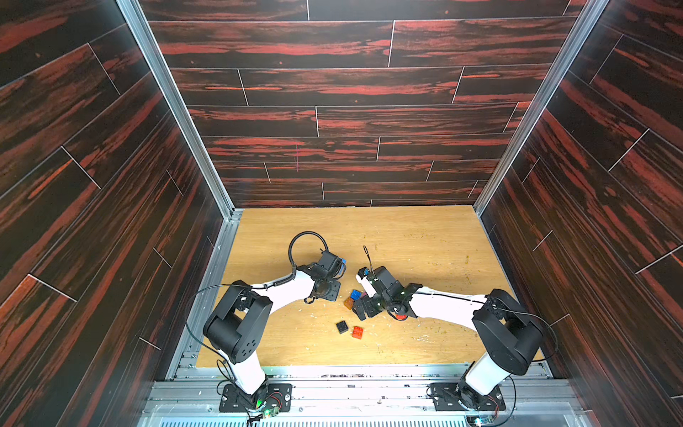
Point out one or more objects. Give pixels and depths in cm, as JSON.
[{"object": "red orange lego brick", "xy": [357, 332], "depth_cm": 85.7}, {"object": "aluminium front rail frame", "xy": [324, 395], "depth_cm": 76.9}, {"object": "black lego brick", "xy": [341, 326], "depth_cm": 86.8}]
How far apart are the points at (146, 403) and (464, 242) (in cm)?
124.0
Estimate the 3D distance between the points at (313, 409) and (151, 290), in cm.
58.2
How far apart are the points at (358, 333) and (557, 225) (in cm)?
70.6
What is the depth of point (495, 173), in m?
1.069
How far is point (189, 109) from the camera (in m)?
0.873
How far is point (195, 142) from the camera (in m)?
0.948
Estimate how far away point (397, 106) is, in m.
0.867
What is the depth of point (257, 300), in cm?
48.3
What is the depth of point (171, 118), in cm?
86.5
